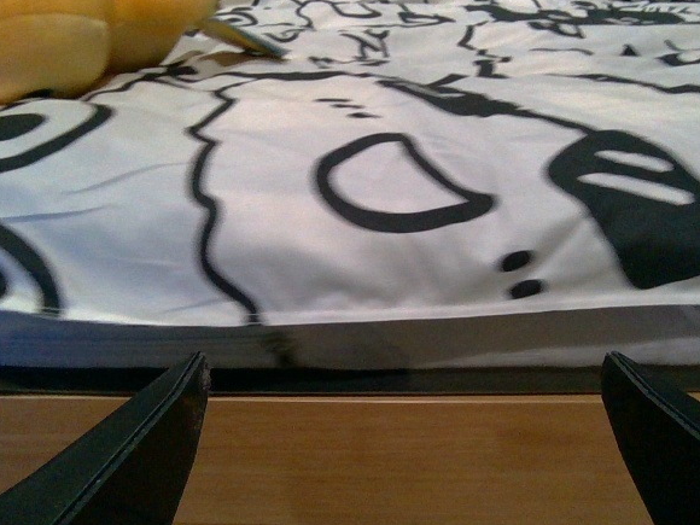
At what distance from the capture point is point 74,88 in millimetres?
274

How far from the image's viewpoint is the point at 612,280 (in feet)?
0.598

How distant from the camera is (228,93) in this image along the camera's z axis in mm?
276

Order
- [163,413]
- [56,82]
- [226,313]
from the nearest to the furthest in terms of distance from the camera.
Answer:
[163,413] → [226,313] → [56,82]

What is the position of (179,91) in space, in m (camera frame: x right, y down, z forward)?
(-0.099, -0.099, 0.278)

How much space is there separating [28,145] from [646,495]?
0.818 feet

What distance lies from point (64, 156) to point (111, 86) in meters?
0.099

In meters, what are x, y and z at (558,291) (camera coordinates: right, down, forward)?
(0.081, 0.011, 0.183)

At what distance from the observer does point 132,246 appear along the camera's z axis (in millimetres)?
183

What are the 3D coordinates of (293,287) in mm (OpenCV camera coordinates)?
(-21, 10, 184)

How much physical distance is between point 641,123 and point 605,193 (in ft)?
0.229

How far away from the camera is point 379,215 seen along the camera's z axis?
191mm

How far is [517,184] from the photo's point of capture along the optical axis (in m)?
0.200

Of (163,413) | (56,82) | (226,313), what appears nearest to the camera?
(163,413)

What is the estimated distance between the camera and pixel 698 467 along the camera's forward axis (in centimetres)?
7.3

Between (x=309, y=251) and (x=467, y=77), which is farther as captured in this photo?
(x=467, y=77)

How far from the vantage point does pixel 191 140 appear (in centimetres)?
21.8

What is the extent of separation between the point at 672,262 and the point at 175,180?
0.199 meters

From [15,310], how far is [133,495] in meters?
0.136

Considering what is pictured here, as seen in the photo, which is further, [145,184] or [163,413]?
[145,184]

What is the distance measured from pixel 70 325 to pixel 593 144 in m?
0.231

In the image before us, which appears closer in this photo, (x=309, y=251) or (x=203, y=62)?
(x=309, y=251)

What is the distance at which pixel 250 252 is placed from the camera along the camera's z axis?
7.17 inches
